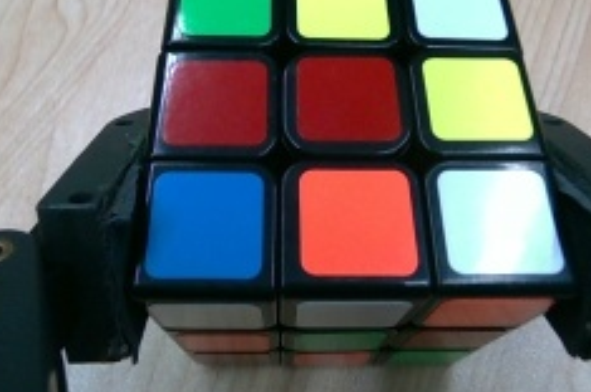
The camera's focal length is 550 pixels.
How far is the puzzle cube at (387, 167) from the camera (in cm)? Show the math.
Physical size ≈ 5.9 cm
Endpoints: (149, 163), (549, 171)
Size in the image = √((549 - 149)² + (171 - 163)²) = 400 px
Depth = focal length · physical size / size in the image = 550 · 5.9 / 400 = 8.1 cm
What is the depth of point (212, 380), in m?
0.115
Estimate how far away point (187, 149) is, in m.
0.080
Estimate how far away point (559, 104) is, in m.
0.146
